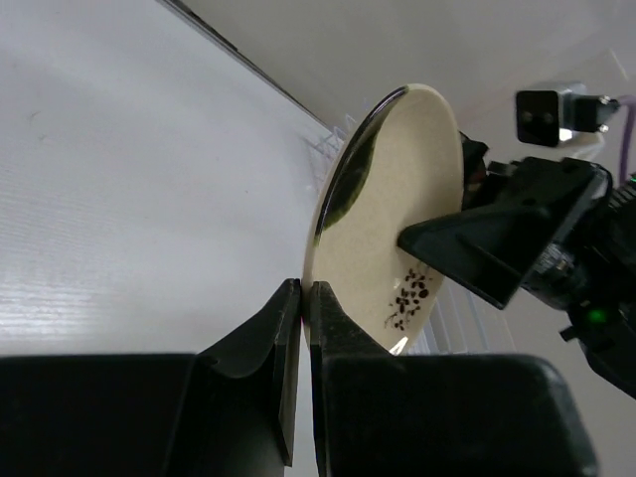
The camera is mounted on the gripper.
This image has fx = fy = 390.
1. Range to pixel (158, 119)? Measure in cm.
36.5 centimeters
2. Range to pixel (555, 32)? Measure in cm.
70.9 centimeters
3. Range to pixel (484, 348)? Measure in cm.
80.6 centimeters
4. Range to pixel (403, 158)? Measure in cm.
18.9 centimeters
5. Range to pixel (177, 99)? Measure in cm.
39.8 centimeters
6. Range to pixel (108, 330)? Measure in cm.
25.5 centimeters
